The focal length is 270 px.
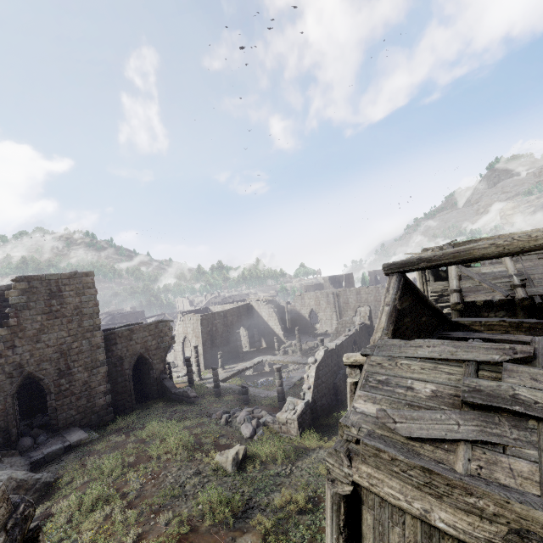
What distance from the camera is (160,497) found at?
967 cm

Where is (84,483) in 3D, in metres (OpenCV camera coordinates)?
(-7.88, 8.91, 11.43)

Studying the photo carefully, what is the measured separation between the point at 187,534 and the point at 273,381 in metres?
20.0

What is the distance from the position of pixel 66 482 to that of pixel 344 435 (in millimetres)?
13601

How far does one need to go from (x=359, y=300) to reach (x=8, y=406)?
39225 mm

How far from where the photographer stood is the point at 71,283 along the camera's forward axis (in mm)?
18062

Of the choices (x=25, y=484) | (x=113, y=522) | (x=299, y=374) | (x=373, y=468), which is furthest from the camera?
(x=299, y=374)

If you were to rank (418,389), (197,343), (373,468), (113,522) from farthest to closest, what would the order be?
1. (197,343)
2. (113,522)
3. (418,389)
4. (373,468)

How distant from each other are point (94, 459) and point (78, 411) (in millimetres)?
5500

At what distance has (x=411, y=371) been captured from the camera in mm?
5371

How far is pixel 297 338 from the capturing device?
34.4 meters

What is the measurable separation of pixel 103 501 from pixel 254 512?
5.65m

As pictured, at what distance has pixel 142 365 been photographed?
2438cm

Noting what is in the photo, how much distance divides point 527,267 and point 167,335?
985 inches

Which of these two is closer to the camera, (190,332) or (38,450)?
(38,450)

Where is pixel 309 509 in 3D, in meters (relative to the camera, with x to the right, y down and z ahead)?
(1.27, 8.03, 9.16)

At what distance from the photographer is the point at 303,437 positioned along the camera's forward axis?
47.0ft

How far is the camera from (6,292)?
15578mm

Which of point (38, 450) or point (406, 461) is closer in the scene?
point (406, 461)

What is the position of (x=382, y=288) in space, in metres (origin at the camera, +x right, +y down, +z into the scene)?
(16.31, 2.56, 40.00)

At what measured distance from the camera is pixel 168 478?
422 inches

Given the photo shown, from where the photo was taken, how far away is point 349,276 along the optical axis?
243 feet
